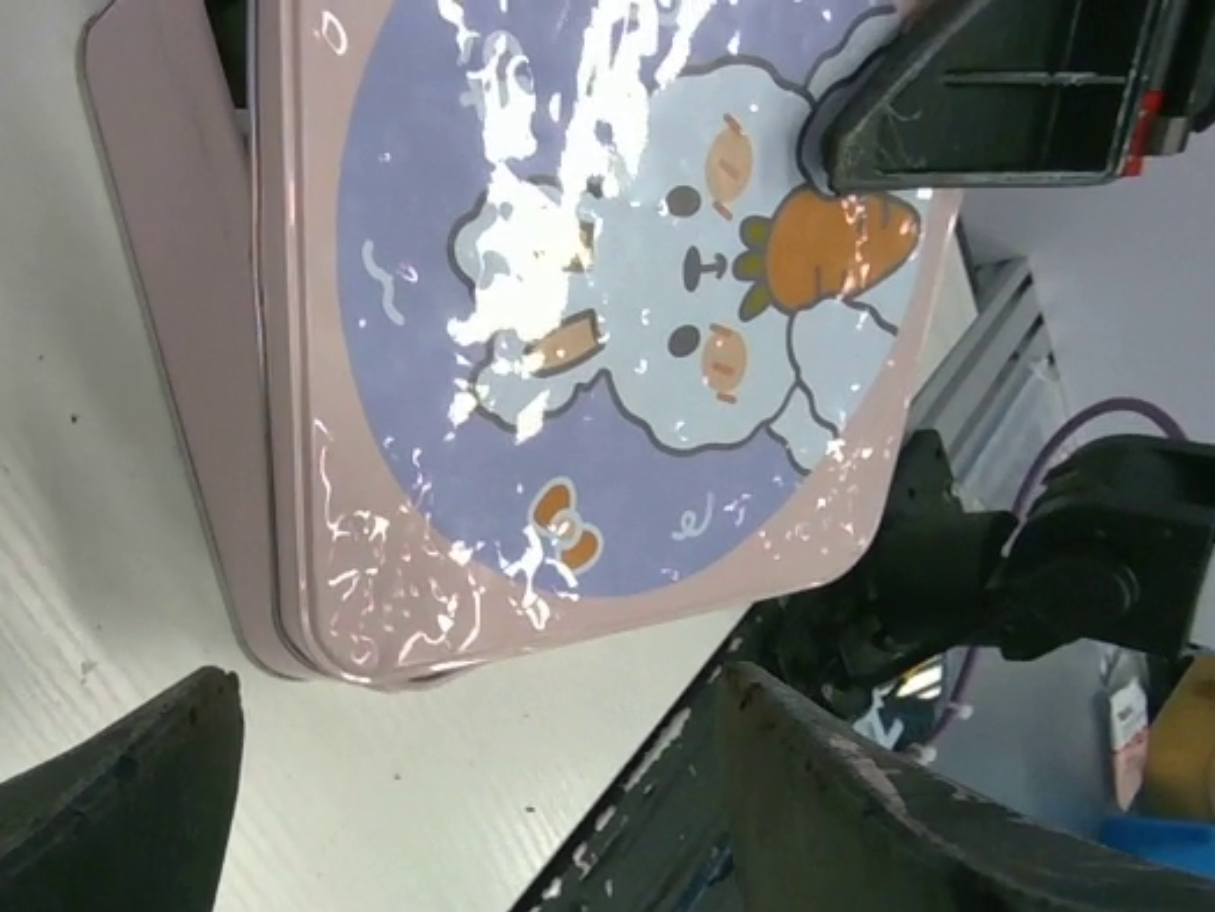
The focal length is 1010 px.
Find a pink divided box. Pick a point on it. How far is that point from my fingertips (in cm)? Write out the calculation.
Where the fingertips would meet: pixel (475, 686), depth ≈ 14.9 cm
Pink divided box: pixel (536, 330), depth ≈ 21.6 cm
Forward = object depth - fingertip depth = 21.6 - 14.9 = 6.7 cm
Right of the fingertips ≈ 1.2 cm
Down from the fingertips ≈ -6.8 cm
Straight-line distance = √(forward² + right² + down²) = √(6.7² + 1.2² + (-6.8)²) = 9.6 cm
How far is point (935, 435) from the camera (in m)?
0.538
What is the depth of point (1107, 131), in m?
0.241
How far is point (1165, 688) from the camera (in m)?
0.787
